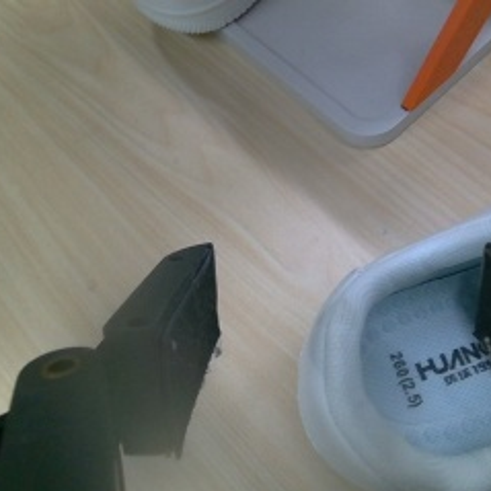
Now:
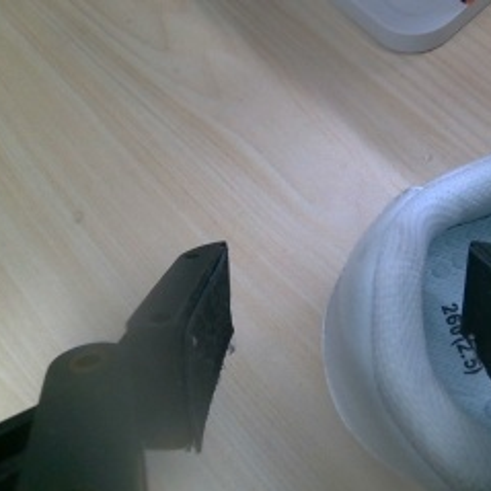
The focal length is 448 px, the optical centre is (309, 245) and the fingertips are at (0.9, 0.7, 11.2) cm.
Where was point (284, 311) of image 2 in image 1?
[268, 362]
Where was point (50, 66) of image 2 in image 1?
[69, 158]
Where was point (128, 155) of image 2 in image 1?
[135, 232]
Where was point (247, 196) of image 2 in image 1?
[236, 266]
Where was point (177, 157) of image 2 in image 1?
[177, 234]
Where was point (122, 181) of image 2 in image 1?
[129, 254]
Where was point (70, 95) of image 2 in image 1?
[86, 182]
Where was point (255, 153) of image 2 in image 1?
[242, 230]
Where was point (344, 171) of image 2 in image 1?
[316, 244]
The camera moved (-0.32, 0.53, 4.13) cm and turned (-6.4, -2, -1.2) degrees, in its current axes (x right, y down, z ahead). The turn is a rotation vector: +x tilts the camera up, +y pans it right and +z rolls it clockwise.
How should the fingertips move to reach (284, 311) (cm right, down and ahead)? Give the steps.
Match in image 1: (268, 362)
Lens distortion: small
With the camera's turn undone = (268, 362) rotated by (6.4, 2, 1.2) degrees = (283, 309)
Shift in y = 309 − 311 = -2 px, too small to triangulate
Estimated depth ≈ 18.4 cm
Right of the camera = (x − centre x) × depth / focal length = (284 − 309) × 18.4 / 448 = -1.0 cm
Down from the camera = (y − centre y) × depth / focal length = (311 − 245) × 18.4 / 448 = 2.7 cm
Offset = (right, down, depth) − fingertips = (-1.0, 2.7, 18.4) − (0.9, 0.7, 11.2) = (-1.9, 2.0, 7.2) cm
Between the fingers? no
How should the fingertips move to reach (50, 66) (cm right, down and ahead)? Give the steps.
Match in image 1: (69, 158)
Lens distortion: small
With the camera's turn undone = (69, 158) rotated by (6.4, 2, 1.2) degrees = (85, 102)
Shift in y = 102 − 66 = 36 px
Pixels from centre = 102 − 245 = -143 px
Depth = (focal length × move down − pixels from centre × move ahead) / shift = (448 × 0.53 − (-143) × 4.13) / 36 = (237.44 − (-590.59)) / 36 = 828.03 / 36 = 23.0 cm
Right of the camera ≈ -13.4 cm
Down from the camera ≈ -9.3 cm
Offset = (right, down, depth) − fingertips = (-13.4, -9.3, 23.0) − (0.9, 0.7, 11.2) = (-14.3, -10.0, 11.8) cm
Between the fingers? no
